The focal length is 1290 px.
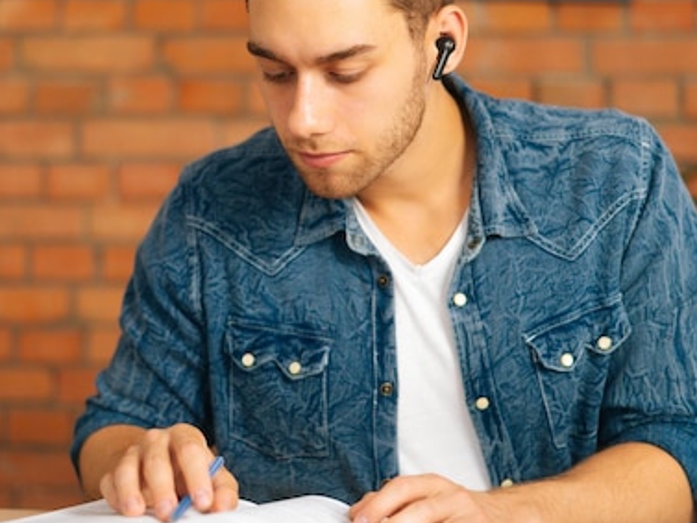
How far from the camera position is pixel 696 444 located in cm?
143

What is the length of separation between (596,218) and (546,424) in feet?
0.86

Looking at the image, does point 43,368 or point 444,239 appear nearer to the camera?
point 444,239

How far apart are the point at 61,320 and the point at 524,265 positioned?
4.97ft

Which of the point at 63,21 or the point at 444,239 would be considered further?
the point at 63,21

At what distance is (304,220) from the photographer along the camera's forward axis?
166 centimetres

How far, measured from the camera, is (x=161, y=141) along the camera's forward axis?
284 centimetres

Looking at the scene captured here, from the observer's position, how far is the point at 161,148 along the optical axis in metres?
2.84

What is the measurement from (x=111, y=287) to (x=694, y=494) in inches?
68.4

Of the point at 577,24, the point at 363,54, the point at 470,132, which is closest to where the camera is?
the point at 363,54

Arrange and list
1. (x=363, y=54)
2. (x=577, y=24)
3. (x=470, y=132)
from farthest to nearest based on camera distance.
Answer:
(x=577, y=24) → (x=470, y=132) → (x=363, y=54)

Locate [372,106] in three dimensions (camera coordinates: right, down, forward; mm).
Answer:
(28, -184, 1521)

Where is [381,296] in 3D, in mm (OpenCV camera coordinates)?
(41, 44, 1611)

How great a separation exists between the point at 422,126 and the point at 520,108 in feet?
0.50

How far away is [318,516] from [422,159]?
0.70 meters

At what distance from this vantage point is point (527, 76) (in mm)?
2819

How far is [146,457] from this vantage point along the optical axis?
115cm

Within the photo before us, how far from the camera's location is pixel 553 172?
1.67m

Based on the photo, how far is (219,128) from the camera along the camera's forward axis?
2.84 m

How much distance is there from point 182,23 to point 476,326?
1.49 metres

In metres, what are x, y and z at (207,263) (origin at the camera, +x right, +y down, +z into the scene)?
(-0.18, 0.00, 1.67)

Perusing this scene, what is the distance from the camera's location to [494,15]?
111 inches

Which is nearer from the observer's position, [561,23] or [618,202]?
[618,202]
